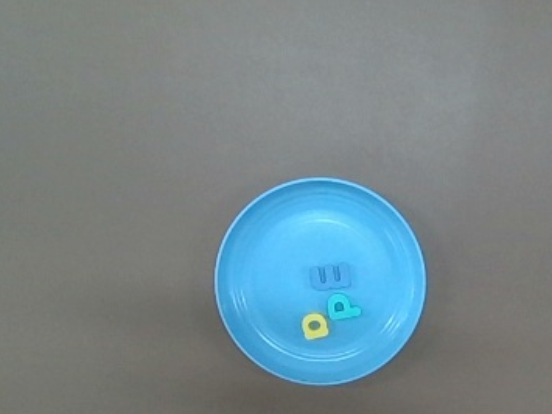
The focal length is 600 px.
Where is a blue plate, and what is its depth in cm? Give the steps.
Pixel: (321, 273)
Edges: (215, 281), (425, 281)
Apparent span = 425 - 215 = 210 px
True span ~ 19.8 cm
Depth = focal length * true span / apparent span = 600 * 19.8 / 210 = 56.6 cm
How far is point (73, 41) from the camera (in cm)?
55.5
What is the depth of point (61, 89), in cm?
56.1
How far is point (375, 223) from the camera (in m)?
0.573
